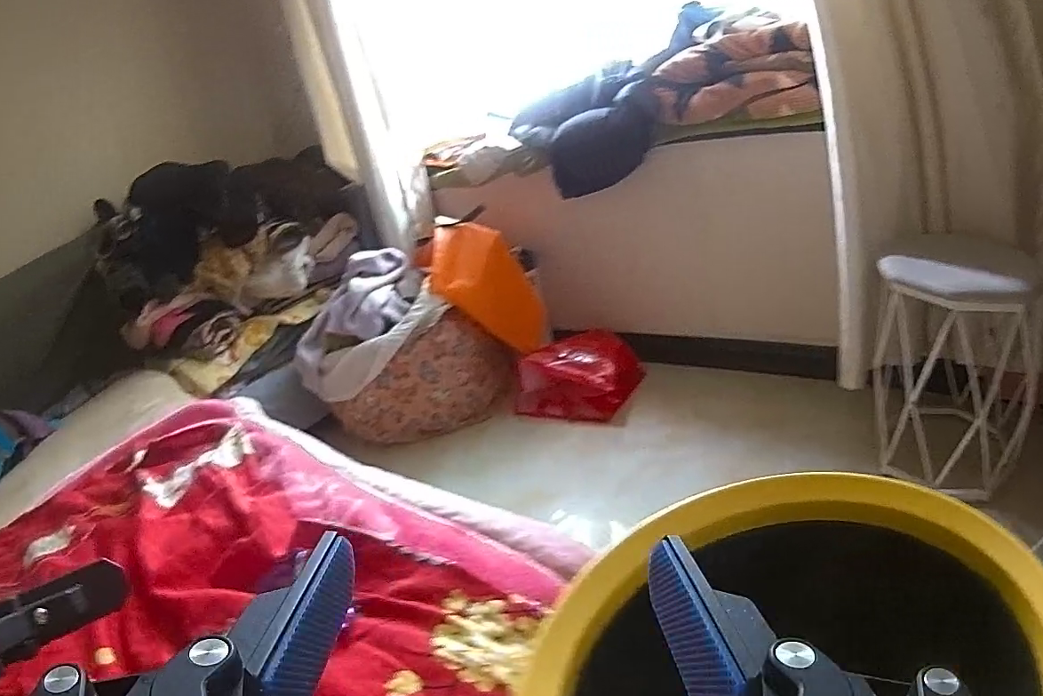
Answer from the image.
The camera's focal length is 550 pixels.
Which way the red bag at (577, 376) moves to reach the cloth-filled basket at (417, 380), left or right in the image: left.
the cloth-filled basket at (417, 380) is the destination; in depth from the camera, the bin at (800, 509) goes farther
The cloth-filled basket at (417, 380), as compared with the bin at (800, 509), is found further to the left in the image.
Taking the orange bag at (484, 283) as reference, the bin at (800, 509) appears on the right side in the photo.
toward the bin at (800, 509), the camera-relative depth direction for the red bag at (577, 376): closer
Toward the bin at (800, 509), the red bag at (577, 376) must move in the image in this vertical direction: down.
Pushing the bin at (800, 509) to the orange bag at (484, 283) moves it, in depth from the camera, farther
Toward the bin at (800, 509), the orange bag at (484, 283) must move in the image in this vertical direction: down.
